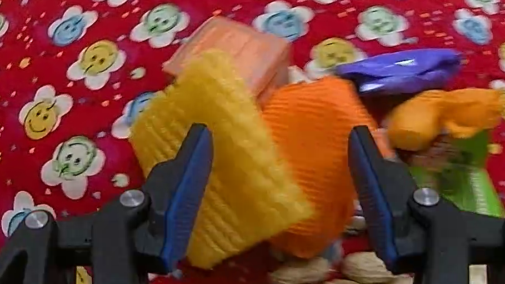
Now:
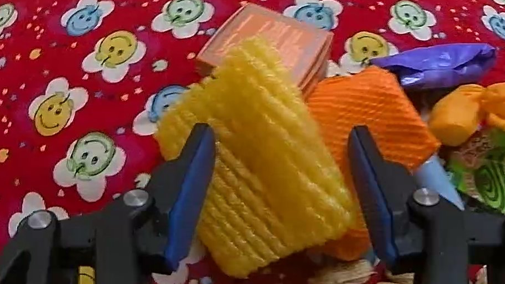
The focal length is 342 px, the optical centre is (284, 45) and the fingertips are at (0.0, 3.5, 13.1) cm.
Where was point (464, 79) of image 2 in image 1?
[428, 85]
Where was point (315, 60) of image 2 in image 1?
[269, 69]
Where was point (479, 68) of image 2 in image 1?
[445, 73]
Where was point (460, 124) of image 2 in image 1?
[415, 130]
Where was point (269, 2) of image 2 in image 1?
[241, 11]
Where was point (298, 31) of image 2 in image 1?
[257, 41]
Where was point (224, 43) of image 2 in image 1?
[188, 54]
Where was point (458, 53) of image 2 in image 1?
[424, 59]
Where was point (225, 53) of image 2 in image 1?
[187, 64]
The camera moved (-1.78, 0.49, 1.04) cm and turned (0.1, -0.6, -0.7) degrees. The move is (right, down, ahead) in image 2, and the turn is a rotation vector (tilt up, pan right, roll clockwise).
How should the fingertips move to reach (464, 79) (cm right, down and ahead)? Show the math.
Same point in image 1: (428, 85)
Lens distortion: too large to triangulate
Estimated depth: about 18.2 cm
Right of the camera: about 10.7 cm
Down from the camera: about 2.1 cm
Offset = (right, down, depth) - fingertips = (10.7, 2.1, 18.2) - (0.0, 3.5, 13.1) = (10.7, -1.4, 5.1) cm
Would the fingertips close on that exact spot? no
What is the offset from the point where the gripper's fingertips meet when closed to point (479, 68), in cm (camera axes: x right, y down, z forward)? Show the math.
Same point in image 1: (445, 73)
Lens distortion: too large to triangulate
Estimated depth: about 18.4 cm
Right of the camera: about 11.8 cm
Down from the camera: about 1.4 cm
Offset = (right, down, depth) - fingertips = (11.8, 1.4, 18.4) - (0.0, 3.5, 13.1) = (11.8, -2.1, 5.3) cm
Would the fingertips close on that exact spot? no
